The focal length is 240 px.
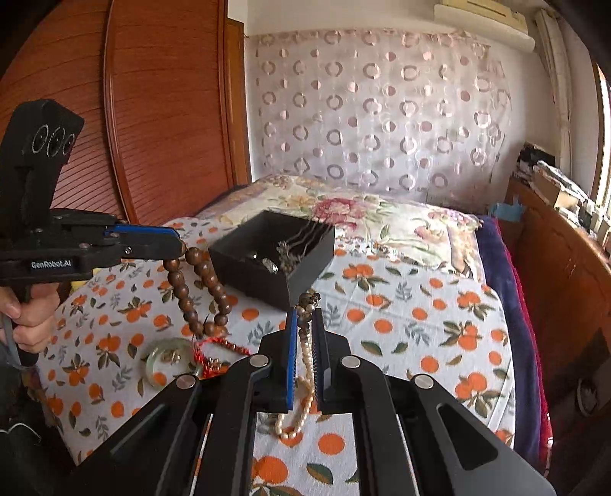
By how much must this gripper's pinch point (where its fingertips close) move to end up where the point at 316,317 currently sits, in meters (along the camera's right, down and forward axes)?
(0.005, -0.007, -0.016)

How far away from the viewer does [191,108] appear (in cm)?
90.2

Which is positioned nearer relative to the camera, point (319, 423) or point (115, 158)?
point (319, 423)

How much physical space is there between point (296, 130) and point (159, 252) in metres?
2.152

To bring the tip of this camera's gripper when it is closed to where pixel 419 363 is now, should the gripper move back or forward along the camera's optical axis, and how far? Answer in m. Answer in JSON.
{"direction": "forward", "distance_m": 0.076}

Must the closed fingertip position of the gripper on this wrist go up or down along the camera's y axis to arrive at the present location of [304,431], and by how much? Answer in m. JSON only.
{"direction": "down", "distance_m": 0.111}

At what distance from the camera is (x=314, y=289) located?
12.03 inches

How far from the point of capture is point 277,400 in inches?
2.58

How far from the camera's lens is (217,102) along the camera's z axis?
1045 millimetres

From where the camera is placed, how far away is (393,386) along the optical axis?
0.070 metres

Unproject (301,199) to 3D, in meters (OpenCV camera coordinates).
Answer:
(-0.014, -0.315, 1.250)

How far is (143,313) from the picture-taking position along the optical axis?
266 mm

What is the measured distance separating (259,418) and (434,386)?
16.6cm

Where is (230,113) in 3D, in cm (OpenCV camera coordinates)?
(-43.8, -85.9, 115.9)

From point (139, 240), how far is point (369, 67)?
2071 millimetres

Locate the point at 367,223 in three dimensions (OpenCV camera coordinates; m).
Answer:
(0.283, -0.153, 1.026)

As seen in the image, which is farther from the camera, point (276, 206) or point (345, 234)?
point (276, 206)

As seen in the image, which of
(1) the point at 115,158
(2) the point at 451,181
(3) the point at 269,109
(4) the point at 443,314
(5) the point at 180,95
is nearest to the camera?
(4) the point at 443,314

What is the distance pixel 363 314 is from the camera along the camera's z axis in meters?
0.266

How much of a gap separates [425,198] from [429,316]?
1.919 metres

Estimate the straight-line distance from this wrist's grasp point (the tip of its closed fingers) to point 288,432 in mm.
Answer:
116

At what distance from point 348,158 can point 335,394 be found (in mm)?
2094

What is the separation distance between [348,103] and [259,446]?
211.3 centimetres

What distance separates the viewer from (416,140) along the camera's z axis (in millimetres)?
1592

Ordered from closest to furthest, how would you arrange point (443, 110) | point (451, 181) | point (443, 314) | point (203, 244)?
point (443, 314)
point (203, 244)
point (443, 110)
point (451, 181)

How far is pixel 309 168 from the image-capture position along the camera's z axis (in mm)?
2113

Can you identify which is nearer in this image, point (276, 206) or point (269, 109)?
point (276, 206)
